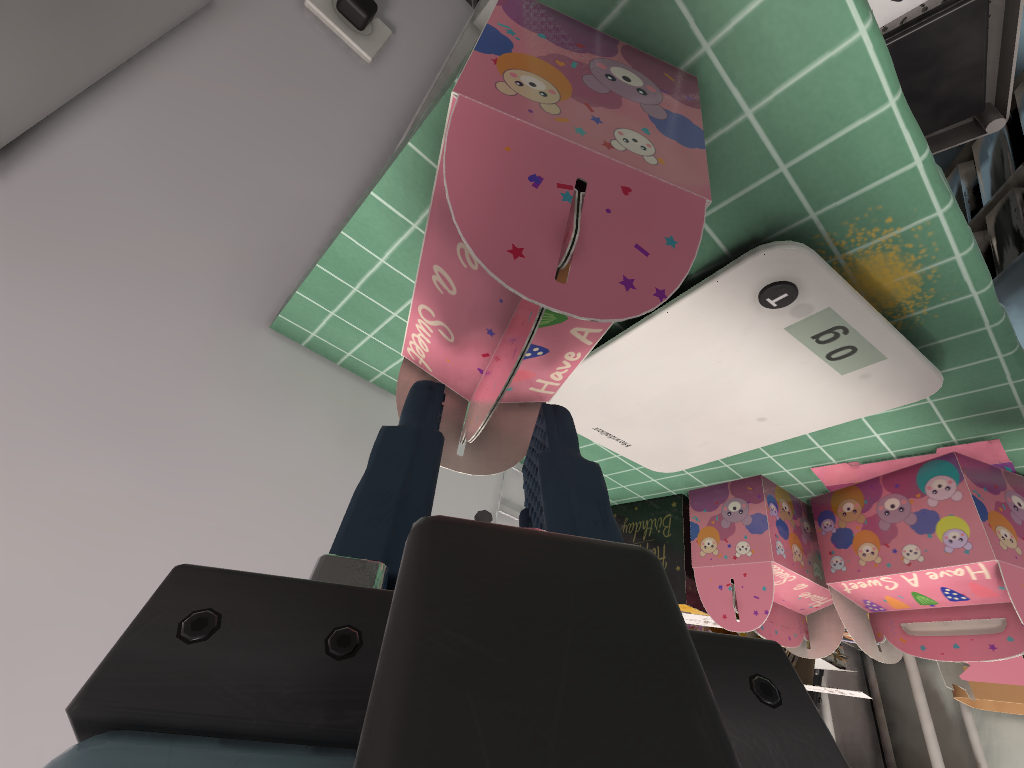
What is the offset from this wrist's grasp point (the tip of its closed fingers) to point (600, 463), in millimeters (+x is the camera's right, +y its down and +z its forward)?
(100, 67, 318)

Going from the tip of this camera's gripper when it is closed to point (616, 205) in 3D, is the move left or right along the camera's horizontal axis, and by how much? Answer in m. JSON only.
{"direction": "right", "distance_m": 0.037}

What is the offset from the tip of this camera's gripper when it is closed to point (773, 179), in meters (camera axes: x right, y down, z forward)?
(0.126, -0.106, 0.049)

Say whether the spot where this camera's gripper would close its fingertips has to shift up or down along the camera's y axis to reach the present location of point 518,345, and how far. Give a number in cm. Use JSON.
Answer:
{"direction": "up", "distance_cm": 2.6}

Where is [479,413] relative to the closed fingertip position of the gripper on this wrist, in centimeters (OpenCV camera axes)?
(-0.4, -0.4, 1.9)

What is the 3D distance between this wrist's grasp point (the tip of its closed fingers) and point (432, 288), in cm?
6.2

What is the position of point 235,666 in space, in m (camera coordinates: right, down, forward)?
(-0.033, 0.034, 0.055)

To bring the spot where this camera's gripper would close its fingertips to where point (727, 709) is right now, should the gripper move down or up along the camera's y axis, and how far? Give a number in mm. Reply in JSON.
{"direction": "down", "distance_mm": 31}

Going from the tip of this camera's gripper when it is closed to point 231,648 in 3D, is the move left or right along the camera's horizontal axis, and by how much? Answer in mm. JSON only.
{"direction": "left", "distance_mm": 26}

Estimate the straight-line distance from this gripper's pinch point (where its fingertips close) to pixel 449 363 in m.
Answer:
0.062

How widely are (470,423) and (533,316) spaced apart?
8.0 cm

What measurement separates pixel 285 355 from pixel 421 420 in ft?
0.966

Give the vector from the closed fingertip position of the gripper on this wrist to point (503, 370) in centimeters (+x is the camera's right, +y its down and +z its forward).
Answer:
(0.6, -1.9, -0.8)

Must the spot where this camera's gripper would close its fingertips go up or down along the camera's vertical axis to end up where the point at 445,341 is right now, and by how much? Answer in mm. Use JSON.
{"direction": "up", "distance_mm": 33}

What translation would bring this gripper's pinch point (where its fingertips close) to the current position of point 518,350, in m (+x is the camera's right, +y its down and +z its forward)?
(0.011, -0.025, -0.024)

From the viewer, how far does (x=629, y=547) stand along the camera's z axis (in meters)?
0.057

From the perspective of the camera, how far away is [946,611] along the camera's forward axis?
0.354 metres

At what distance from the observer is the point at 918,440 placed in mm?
350

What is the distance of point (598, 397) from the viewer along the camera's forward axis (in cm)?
34.2
